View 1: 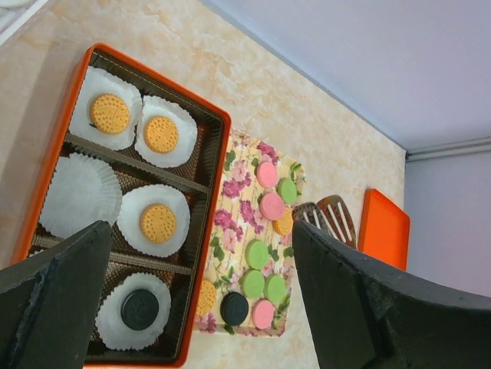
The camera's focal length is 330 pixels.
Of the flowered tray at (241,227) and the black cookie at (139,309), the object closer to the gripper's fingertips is the black cookie.
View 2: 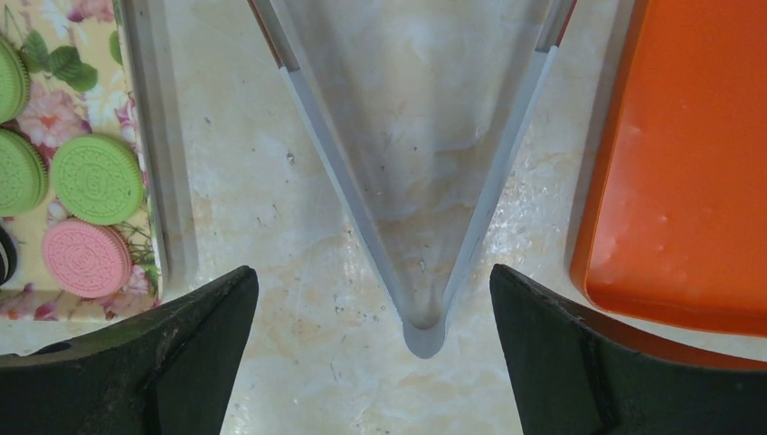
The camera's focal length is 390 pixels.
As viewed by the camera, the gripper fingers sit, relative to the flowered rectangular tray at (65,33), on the right.
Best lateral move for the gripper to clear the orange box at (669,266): left.
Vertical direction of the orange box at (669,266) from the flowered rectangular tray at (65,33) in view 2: down
